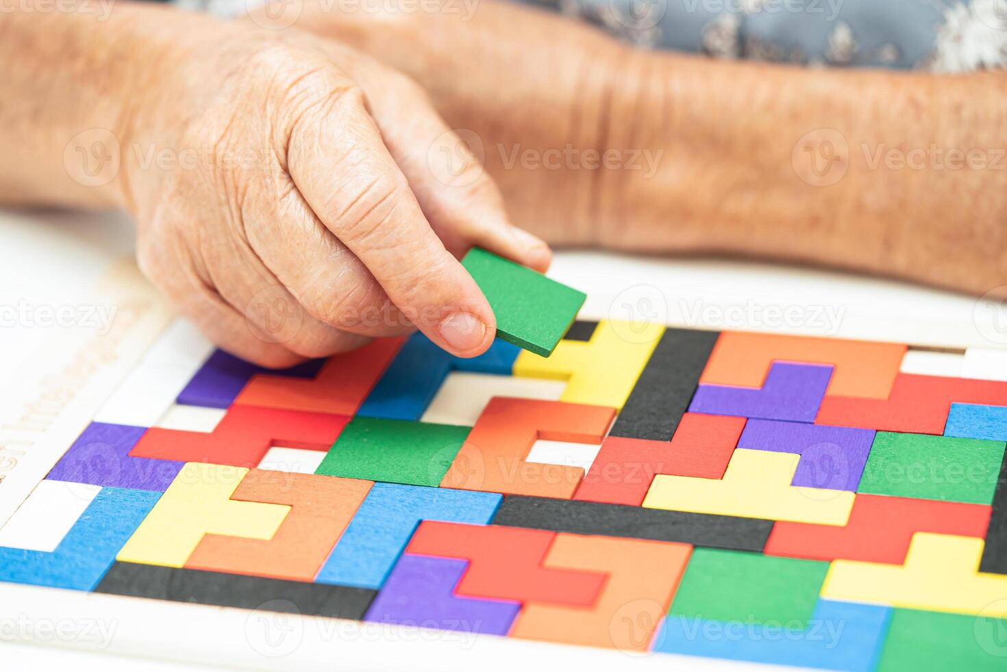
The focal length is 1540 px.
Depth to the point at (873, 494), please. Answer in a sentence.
In this image, the depth of the point at (873, 494) is roughly 15.9 inches.
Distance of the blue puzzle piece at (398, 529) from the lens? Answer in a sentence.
The camera is separated from the blue puzzle piece at (398, 529) by 16.0 inches.
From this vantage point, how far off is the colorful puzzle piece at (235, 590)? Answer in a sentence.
The depth of the colorful puzzle piece at (235, 590) is 15.5 inches.
